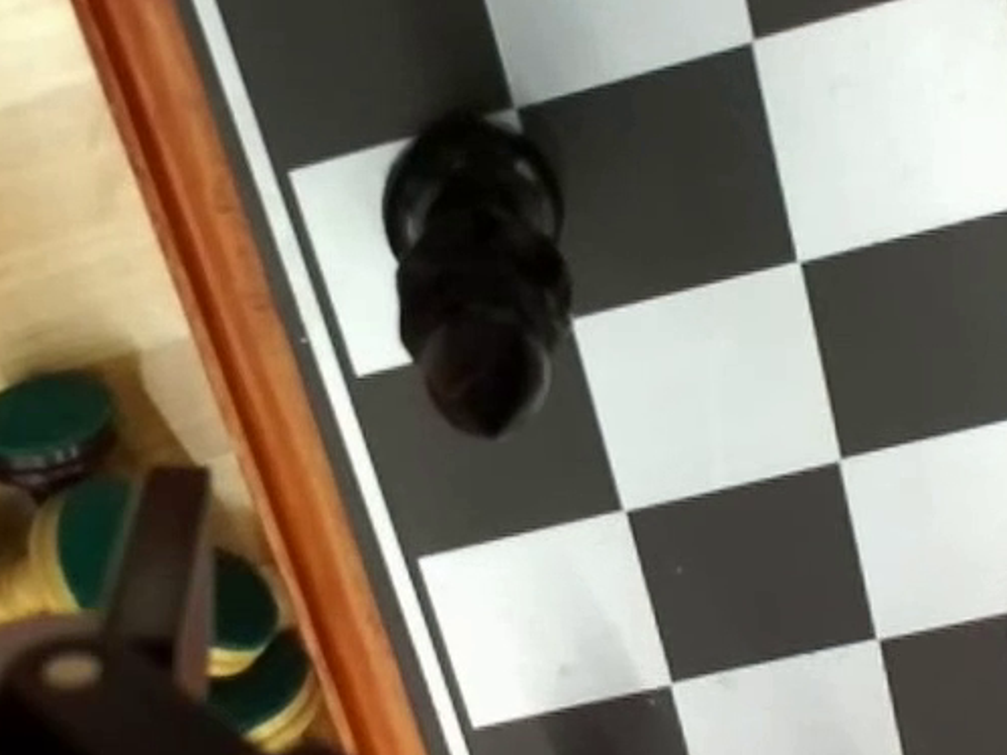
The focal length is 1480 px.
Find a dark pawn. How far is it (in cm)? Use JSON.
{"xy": [480, 320], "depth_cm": 18.4}
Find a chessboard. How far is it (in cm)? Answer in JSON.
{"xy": [957, 205], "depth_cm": 24.8}
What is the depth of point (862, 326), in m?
0.258
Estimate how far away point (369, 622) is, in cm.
29.2
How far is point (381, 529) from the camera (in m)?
0.279
